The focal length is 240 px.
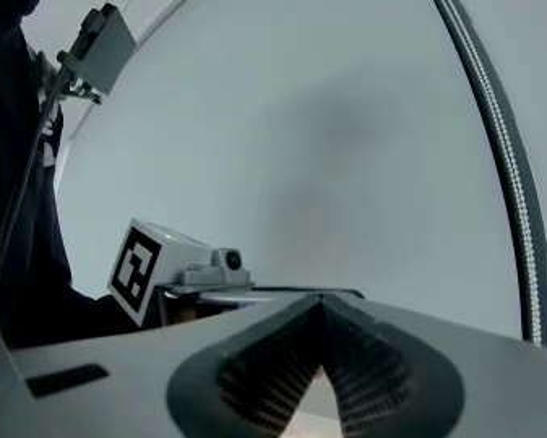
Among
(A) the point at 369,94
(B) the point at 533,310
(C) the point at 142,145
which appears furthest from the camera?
(C) the point at 142,145

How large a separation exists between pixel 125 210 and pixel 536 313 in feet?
3.806

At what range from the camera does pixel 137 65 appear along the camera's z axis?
4.057ft

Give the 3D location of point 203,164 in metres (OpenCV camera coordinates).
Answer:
(-0.184, -0.137, 0.630)

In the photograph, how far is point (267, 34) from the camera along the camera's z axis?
1.819ft

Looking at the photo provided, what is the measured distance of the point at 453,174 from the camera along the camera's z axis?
279 millimetres

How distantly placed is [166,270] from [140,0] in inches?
69.36

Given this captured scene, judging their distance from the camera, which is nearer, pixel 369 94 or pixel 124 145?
pixel 369 94

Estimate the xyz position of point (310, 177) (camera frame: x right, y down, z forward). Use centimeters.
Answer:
(6.5, -7.3, 42.5)

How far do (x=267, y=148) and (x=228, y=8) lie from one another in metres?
0.668

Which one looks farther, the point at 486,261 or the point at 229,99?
the point at 229,99

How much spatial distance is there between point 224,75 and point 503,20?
26.66 inches

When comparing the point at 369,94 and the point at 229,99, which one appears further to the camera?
the point at 229,99

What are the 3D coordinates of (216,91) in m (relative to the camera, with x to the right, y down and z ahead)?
(-0.174, -0.356, 0.646)

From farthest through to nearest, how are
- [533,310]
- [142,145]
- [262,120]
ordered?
1. [142,145]
2. [262,120]
3. [533,310]

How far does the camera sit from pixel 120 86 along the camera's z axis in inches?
53.62

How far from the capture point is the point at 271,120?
500 mm

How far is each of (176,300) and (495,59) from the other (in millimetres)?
466

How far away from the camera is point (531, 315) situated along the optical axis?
0.194m

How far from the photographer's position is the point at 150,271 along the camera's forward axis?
16.8 cm

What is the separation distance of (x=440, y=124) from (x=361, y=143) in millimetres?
131

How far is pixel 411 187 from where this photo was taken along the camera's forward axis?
316mm

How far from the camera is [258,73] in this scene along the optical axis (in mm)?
548
